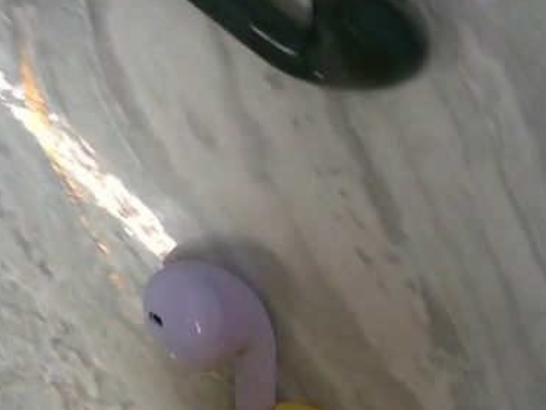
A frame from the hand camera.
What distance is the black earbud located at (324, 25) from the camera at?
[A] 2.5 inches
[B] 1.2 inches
A
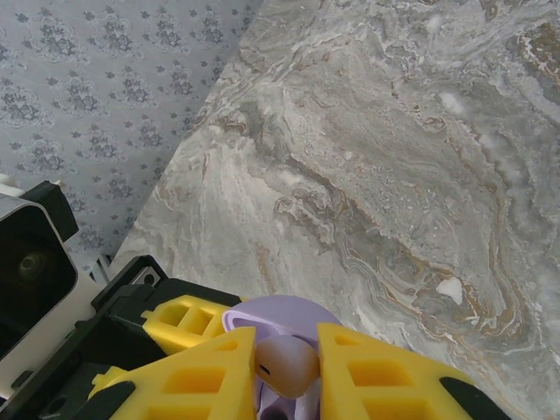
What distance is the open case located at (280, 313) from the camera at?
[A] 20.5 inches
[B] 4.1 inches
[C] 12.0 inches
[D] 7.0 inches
B
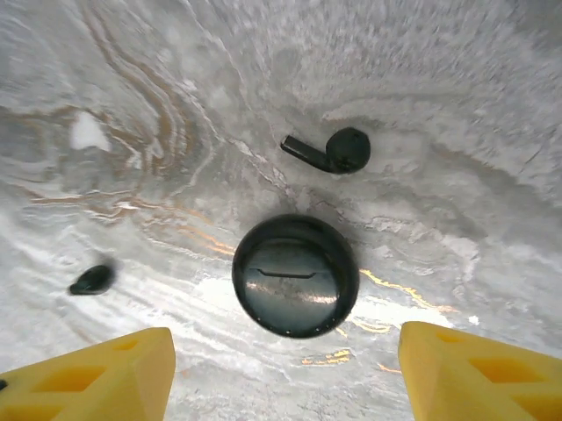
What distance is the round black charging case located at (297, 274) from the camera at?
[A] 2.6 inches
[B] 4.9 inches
B
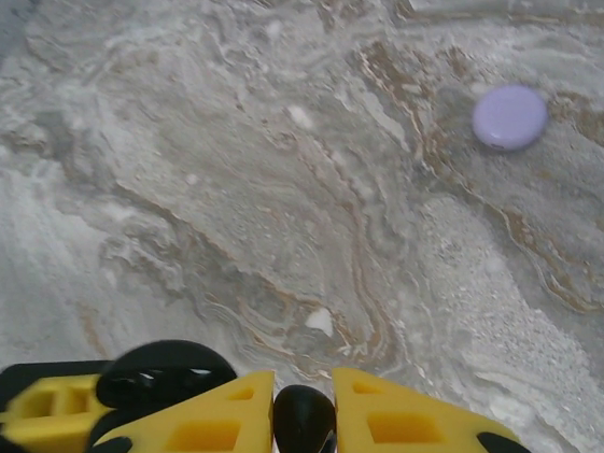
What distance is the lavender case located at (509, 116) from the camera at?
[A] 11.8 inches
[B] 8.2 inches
A
